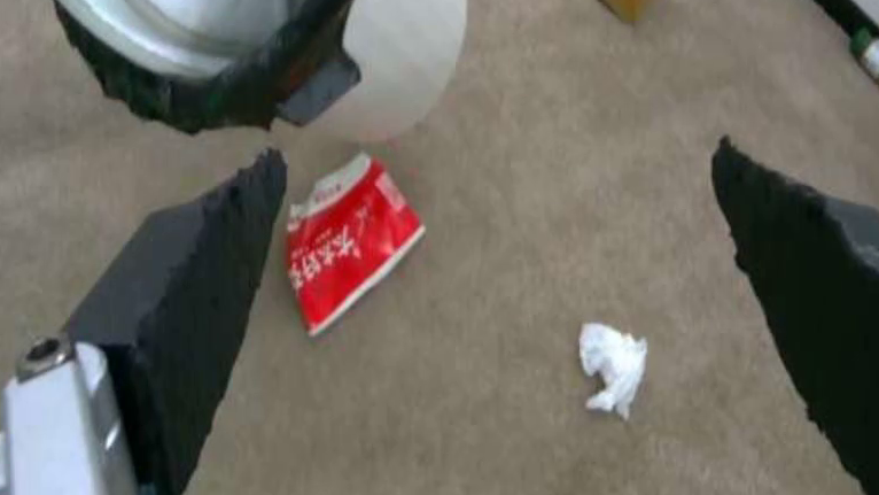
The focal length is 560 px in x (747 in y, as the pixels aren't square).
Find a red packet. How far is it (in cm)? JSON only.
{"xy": [350, 241], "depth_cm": 61.1}
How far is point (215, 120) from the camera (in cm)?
37.7
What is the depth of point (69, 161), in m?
0.590
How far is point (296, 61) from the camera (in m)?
0.358
